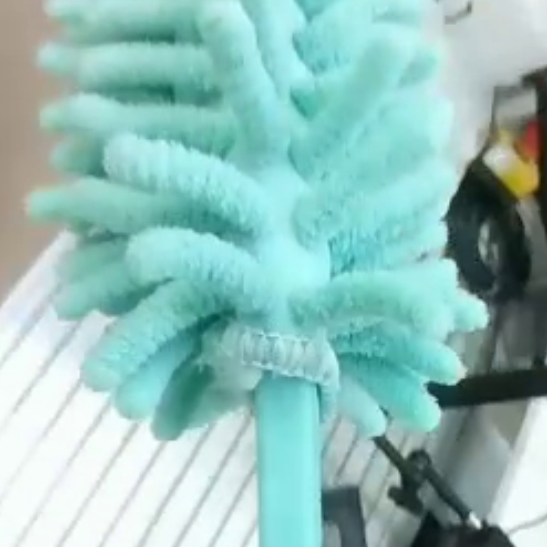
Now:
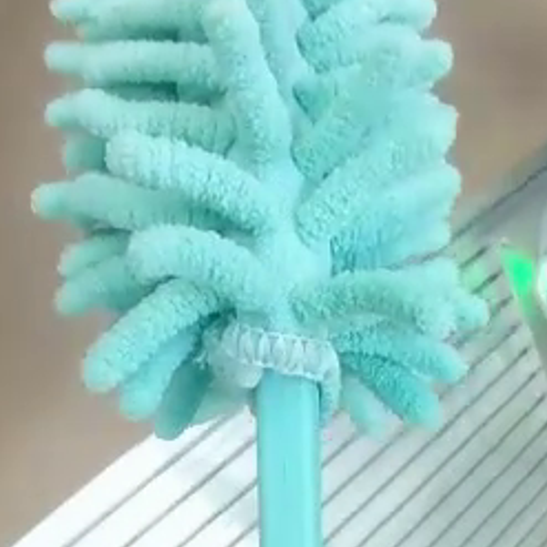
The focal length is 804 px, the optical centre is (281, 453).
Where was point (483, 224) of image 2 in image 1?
hidden
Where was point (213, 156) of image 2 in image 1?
moved
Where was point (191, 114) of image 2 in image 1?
moved
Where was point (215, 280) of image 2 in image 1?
moved
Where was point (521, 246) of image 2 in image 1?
hidden
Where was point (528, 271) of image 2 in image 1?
hidden
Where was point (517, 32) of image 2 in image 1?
out of view
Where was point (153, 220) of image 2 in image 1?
moved
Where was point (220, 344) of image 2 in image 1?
moved
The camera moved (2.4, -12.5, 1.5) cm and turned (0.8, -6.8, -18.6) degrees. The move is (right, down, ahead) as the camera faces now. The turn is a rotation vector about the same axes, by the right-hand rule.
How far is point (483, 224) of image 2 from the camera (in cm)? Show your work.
Match in image 1: hidden, so can't triangulate
Depth by eye ≈ 75.0 cm
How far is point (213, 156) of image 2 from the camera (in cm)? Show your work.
Match in image 1: it moved, so can't triangulate
Depth by eye ≈ 10.8 cm
